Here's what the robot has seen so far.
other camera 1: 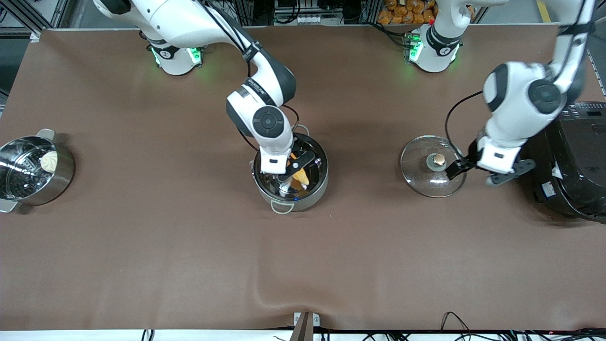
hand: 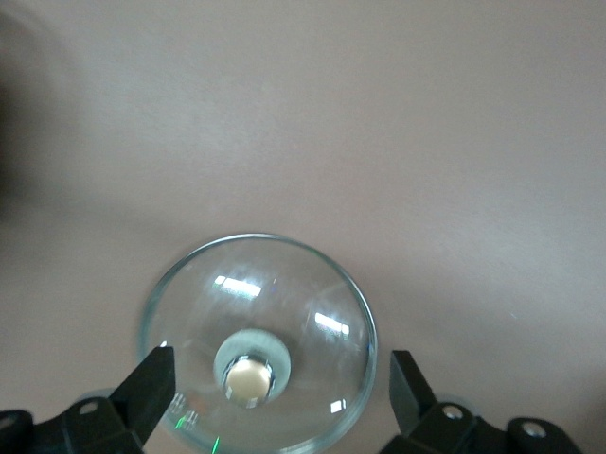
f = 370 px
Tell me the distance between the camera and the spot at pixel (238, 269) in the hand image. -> Approximately 36.3 centimetres.
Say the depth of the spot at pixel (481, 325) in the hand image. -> Approximately 37.2 centimetres.
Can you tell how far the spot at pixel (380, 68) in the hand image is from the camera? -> Approximately 34.7 centimetres.
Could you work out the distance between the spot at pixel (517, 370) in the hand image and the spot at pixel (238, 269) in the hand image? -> Approximately 30.5 centimetres.
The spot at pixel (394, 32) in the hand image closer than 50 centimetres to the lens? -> Yes.
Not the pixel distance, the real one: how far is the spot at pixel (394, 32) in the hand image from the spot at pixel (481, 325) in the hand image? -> Approximately 30.0 centimetres.
